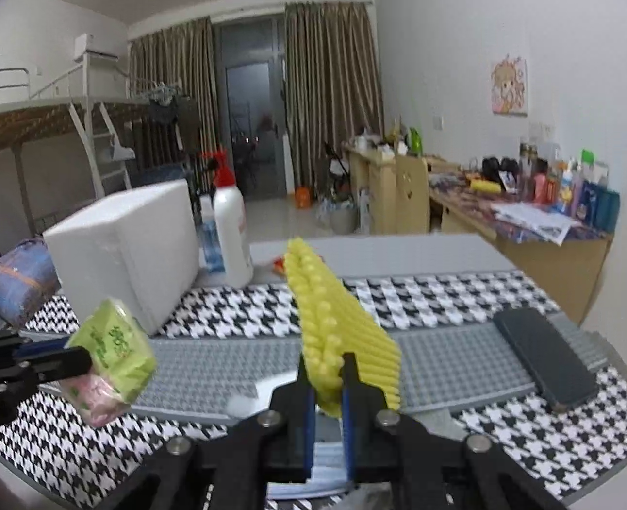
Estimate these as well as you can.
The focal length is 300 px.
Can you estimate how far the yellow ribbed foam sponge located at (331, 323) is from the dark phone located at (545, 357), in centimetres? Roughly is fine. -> 29 centimetres
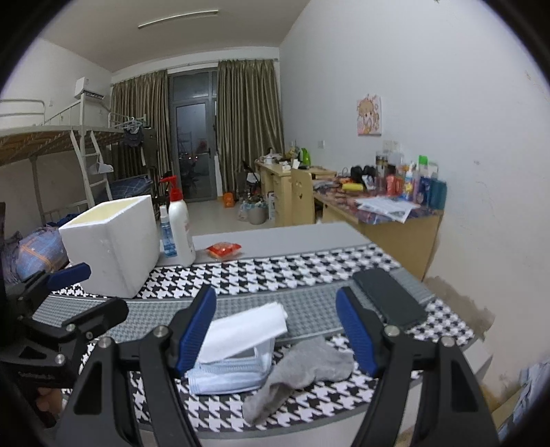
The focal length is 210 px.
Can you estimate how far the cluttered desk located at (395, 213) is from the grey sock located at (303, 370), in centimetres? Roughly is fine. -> 75 centimetres
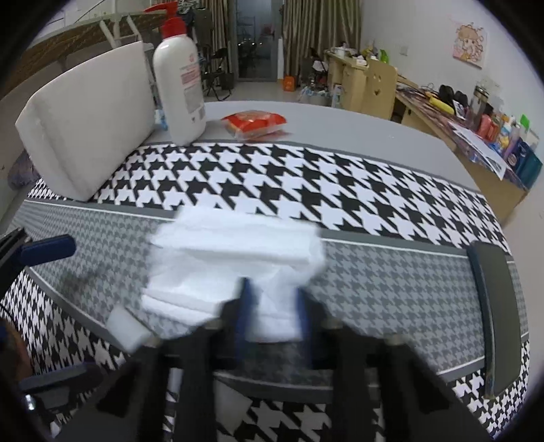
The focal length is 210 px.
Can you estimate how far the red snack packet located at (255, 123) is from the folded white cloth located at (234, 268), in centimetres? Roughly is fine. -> 17 centimetres
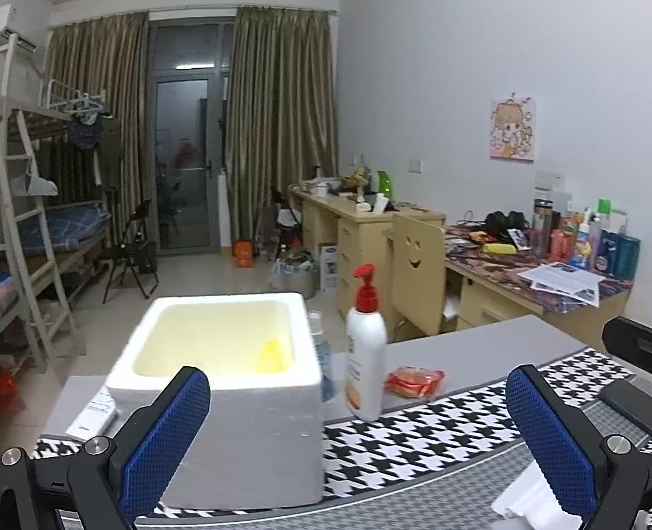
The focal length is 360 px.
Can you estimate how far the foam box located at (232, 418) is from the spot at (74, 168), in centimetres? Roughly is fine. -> 392 centimetres
